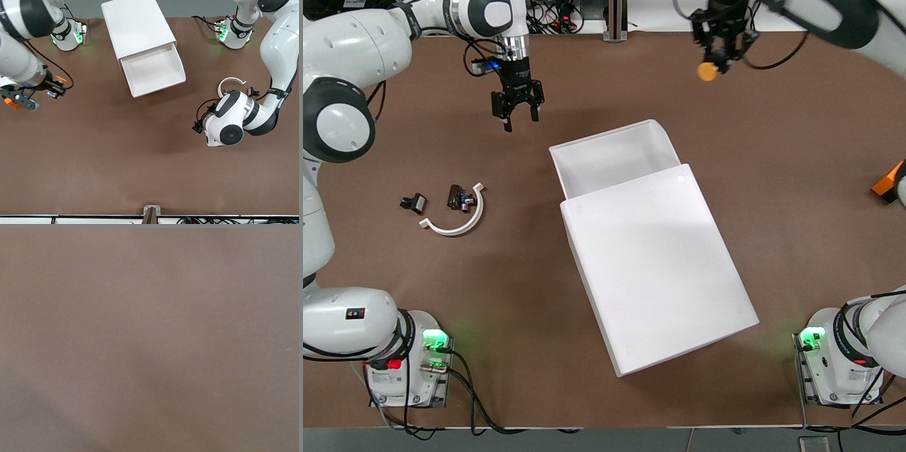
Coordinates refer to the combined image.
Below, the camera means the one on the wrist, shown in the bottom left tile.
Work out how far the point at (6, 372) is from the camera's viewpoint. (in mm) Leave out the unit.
352
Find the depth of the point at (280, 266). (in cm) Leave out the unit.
23.0
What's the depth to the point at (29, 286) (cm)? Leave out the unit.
29.5
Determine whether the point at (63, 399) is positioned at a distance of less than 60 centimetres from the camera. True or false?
true
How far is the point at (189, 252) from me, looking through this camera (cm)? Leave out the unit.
24.2
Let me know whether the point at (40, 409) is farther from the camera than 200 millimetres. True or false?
true
